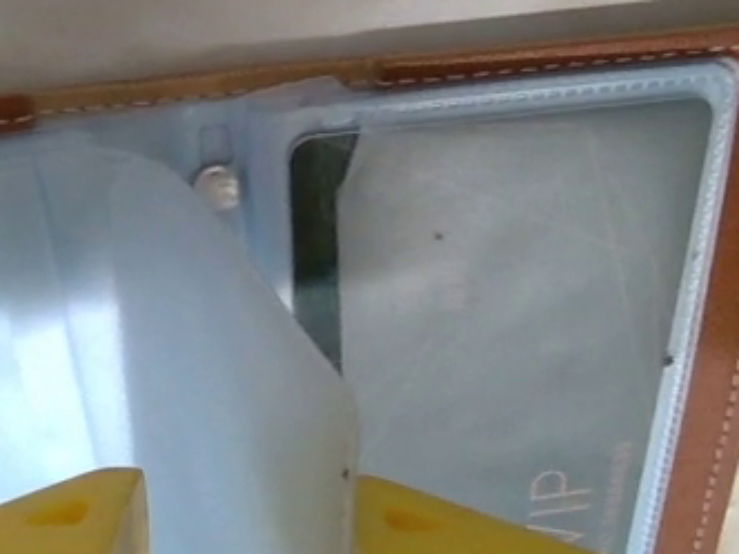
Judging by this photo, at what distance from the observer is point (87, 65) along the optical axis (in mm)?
103

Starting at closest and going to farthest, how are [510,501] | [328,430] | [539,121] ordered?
[328,430] < [539,121] < [510,501]

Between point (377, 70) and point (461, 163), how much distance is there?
1.6cm

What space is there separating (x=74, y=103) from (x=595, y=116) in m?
0.066

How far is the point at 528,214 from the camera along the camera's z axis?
0.393 feet

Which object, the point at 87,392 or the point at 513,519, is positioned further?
the point at 513,519

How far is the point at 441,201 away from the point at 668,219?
32mm

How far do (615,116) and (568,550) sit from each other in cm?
5.9

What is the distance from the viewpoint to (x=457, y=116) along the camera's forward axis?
0.368 feet

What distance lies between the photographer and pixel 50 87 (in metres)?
0.103

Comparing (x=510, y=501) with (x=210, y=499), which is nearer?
(x=210, y=499)

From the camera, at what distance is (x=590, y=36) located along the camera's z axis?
116mm

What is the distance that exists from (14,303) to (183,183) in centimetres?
2.6

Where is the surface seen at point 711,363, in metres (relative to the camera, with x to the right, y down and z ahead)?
(0.050, 0.012, 0.141)

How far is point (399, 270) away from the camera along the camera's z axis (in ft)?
0.387

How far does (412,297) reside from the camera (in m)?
0.120

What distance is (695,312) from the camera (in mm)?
135

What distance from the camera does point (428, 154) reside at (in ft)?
0.371

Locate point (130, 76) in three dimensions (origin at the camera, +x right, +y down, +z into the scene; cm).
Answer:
(-3.0, -2.5, 10.5)

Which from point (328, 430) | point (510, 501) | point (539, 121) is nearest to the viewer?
point (328, 430)

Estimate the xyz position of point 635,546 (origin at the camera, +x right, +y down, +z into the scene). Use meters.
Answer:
(0.044, 0.045, 0.159)

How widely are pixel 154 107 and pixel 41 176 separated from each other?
16 mm
